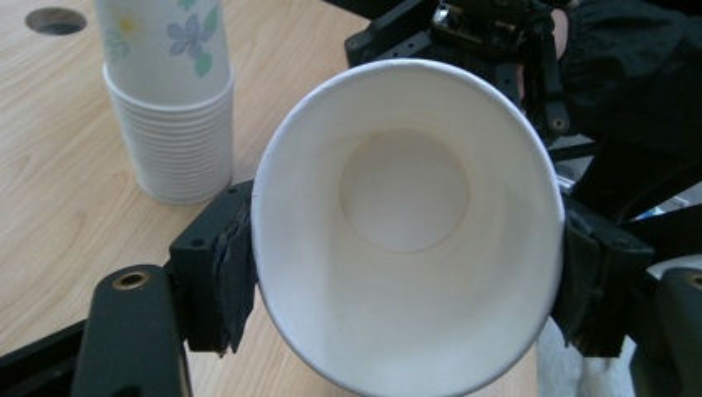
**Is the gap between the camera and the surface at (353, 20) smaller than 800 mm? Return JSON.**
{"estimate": true}

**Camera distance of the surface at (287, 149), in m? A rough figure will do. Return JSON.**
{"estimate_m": 0.09}

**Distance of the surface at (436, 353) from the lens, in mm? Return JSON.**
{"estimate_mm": 87}

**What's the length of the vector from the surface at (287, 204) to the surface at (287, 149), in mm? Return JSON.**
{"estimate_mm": 15}

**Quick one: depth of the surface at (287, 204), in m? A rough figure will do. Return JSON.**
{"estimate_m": 0.09}

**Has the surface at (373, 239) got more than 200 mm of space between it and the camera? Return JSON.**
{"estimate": false}

